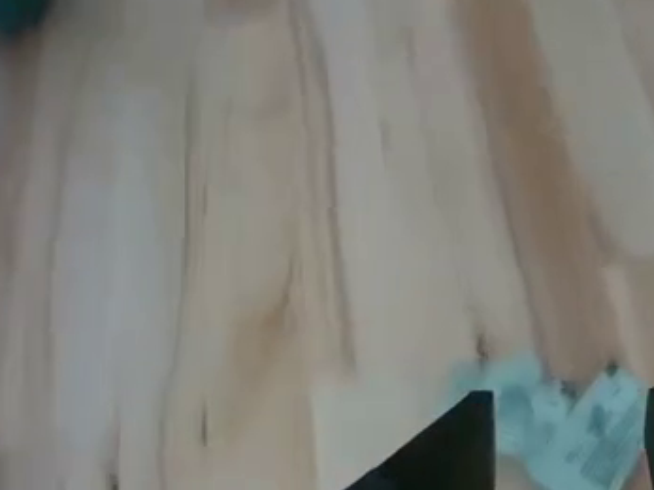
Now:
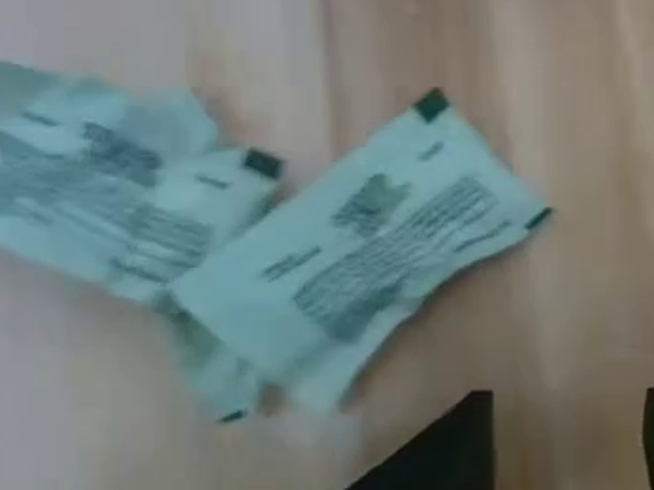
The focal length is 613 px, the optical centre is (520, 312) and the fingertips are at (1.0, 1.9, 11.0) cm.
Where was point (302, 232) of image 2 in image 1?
[574, 438]
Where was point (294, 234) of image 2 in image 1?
[572, 439]
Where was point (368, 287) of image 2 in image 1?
[609, 462]
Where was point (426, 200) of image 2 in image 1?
[621, 417]
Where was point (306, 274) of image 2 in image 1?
[582, 459]
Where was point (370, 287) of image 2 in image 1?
[610, 462]
